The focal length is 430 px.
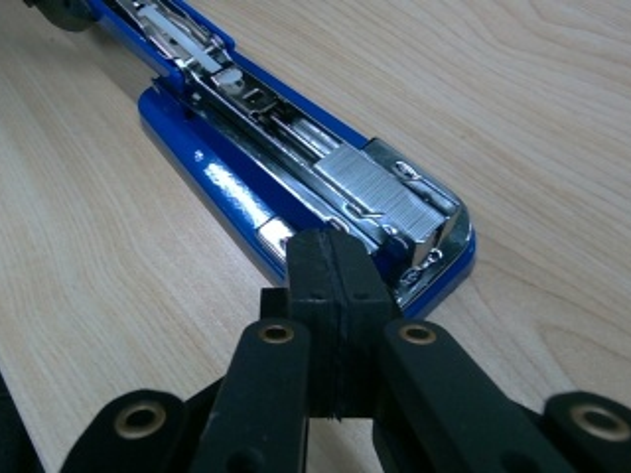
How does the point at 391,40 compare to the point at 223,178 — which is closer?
the point at 223,178

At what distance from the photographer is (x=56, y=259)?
144 millimetres

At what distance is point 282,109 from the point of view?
0.133 meters

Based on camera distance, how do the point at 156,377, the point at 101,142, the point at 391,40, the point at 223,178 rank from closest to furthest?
the point at 156,377 < the point at 223,178 < the point at 101,142 < the point at 391,40

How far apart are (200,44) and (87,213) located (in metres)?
0.073

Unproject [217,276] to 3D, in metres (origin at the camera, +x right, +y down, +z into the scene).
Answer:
(-0.032, 0.013, 0.139)

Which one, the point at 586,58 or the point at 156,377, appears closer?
the point at 156,377

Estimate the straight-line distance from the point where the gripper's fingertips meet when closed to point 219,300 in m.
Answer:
0.041

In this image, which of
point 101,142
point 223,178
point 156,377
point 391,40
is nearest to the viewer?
point 156,377

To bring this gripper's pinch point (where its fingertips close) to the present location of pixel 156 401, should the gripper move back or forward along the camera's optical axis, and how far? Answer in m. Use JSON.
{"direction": "back", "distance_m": 0.056}

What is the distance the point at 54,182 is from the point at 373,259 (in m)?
0.129

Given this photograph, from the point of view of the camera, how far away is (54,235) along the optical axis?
148mm

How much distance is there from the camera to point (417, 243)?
0.111m

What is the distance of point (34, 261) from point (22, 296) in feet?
0.044

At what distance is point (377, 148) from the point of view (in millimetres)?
140

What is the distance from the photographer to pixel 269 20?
0.660 ft

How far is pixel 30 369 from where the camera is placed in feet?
0.412

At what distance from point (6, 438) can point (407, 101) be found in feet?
0.734

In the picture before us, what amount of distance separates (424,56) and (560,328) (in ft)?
0.395

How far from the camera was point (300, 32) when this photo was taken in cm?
19.6

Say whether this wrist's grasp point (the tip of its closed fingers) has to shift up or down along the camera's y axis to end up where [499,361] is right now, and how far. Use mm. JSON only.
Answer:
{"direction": "down", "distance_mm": 29}

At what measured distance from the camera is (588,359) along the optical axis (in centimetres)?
12.4

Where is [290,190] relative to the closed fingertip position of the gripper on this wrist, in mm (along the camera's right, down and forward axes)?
(-8, -20, 15)

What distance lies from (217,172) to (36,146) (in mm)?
86

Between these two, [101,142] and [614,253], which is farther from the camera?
[101,142]

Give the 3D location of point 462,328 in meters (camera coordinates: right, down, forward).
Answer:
(0.043, 0.027, 0.129)

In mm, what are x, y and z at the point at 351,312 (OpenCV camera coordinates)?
(6, 13, 74)
